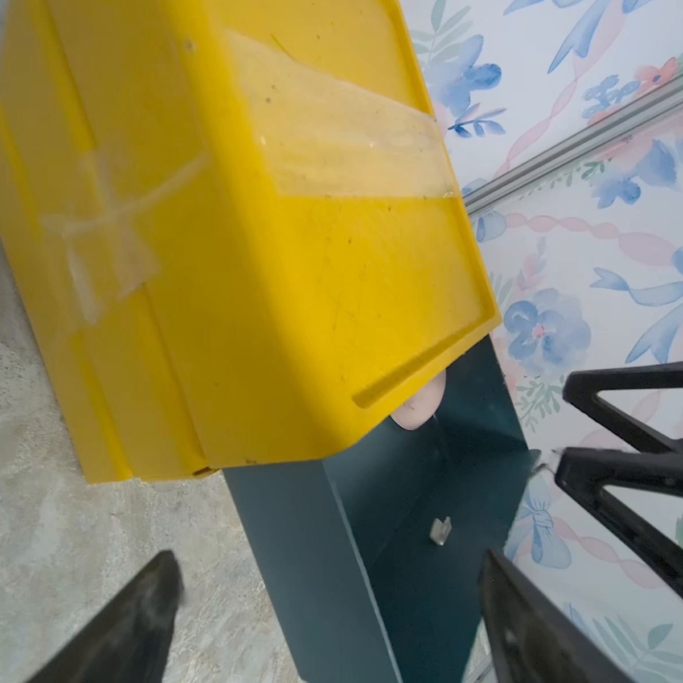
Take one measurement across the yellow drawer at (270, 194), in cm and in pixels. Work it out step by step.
Physical size ~ 26.0 cm
Opposite edges: (16, 277), (441, 140)
Size in the image = sqrt((441 - 16)**2 + (277 - 140)**2) = 447 px
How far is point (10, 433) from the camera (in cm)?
22.8
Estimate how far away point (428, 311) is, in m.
0.17
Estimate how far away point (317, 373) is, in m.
0.11
